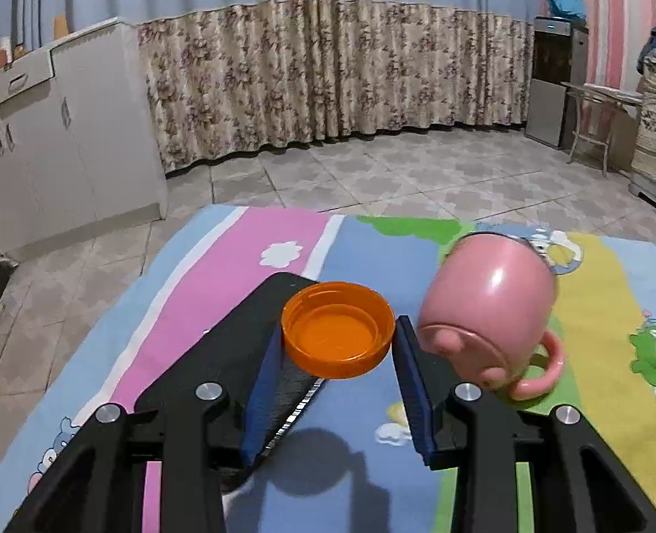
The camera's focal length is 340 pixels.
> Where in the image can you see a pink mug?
(493, 312)
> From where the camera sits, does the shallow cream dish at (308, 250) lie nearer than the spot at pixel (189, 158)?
Shallow cream dish not found
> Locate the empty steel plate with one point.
No empty steel plate in this image
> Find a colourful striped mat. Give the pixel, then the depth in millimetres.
(605, 312), 207 millimeters
